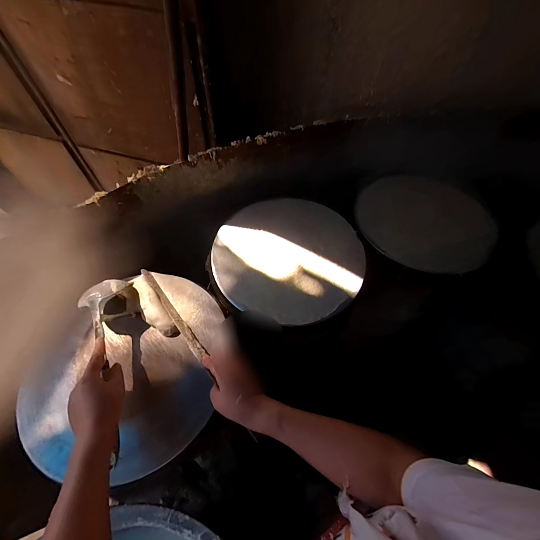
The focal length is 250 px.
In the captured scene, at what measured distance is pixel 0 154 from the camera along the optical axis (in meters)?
1.421

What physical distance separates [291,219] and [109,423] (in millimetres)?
579

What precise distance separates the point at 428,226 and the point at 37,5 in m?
1.263

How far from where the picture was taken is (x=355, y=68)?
2.936ft

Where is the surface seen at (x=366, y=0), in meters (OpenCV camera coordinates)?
(0.286, -0.803, 0.737)

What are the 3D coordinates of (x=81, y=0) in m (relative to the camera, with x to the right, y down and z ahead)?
(-0.519, -0.745, 0.683)

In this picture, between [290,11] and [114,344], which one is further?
[290,11]

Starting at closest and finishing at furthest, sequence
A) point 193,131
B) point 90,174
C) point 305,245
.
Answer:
point 305,245 < point 193,131 < point 90,174

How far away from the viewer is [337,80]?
93.3 cm

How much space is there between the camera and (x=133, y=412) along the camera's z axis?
1.408 feet

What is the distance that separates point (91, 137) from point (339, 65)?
3.519 feet

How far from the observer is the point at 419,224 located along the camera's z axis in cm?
60.3

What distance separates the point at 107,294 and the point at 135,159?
36.83 inches

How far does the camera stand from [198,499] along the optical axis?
1.009 meters

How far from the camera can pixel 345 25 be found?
2.607 ft

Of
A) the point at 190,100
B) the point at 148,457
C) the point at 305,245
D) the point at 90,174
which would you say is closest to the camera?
the point at 148,457

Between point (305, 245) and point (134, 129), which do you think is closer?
point (305, 245)

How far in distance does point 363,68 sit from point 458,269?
786mm

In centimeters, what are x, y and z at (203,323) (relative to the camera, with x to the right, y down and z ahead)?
(-14.1, 11.4, 52.5)

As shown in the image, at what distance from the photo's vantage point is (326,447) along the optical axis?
13.16 inches

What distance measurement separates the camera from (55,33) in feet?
2.552

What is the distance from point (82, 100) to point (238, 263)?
0.971 m

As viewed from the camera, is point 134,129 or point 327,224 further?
point 134,129
